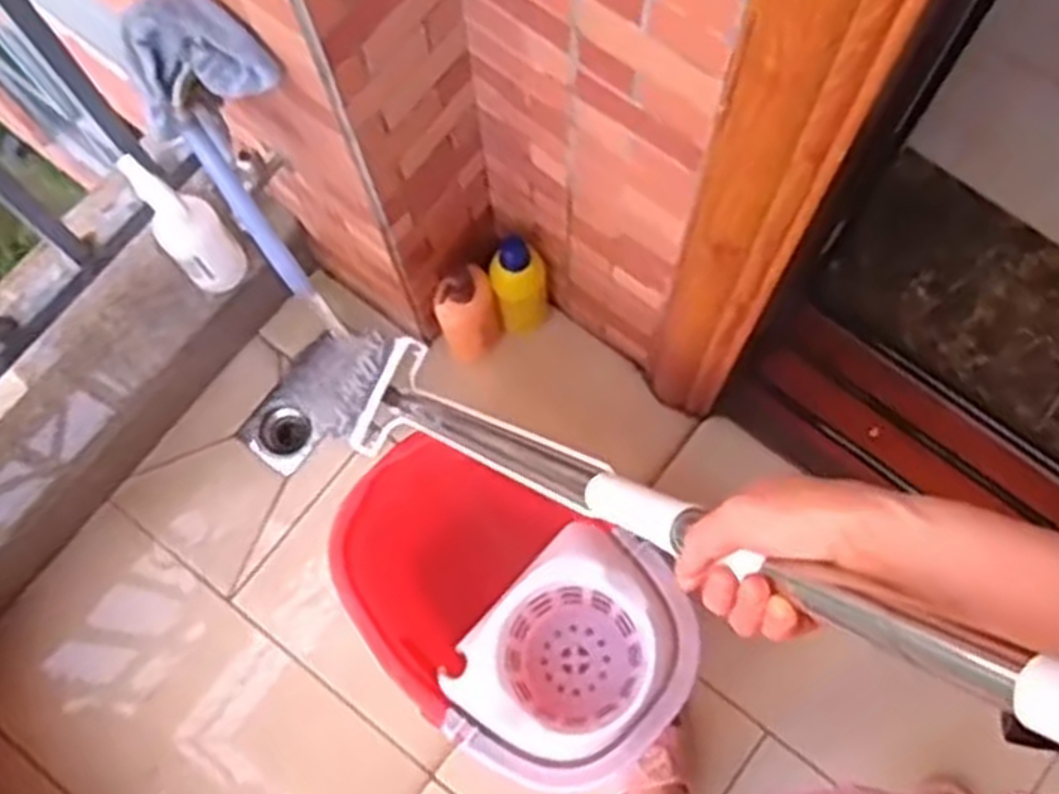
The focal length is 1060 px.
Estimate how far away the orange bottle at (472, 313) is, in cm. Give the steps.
Opposite edges: (453, 270), (482, 357)
Physical size ≈ 12.3 cm
Apparent size = √((482 − 453)² + (357 − 270)²) = 92 px
Depth = focal length × physical size / apparent size = 1060 × 12.3 / 92 = 141.7 cm
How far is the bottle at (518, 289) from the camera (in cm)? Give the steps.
Opposite edges: (507, 234), (535, 328)
Physical size ≈ 13.0 cm
Apparent size = √((535 − 507)² + (328 − 234)²) = 98 px
Depth = focal length × physical size / apparent size = 1060 × 13.0 / 98 = 140.6 cm
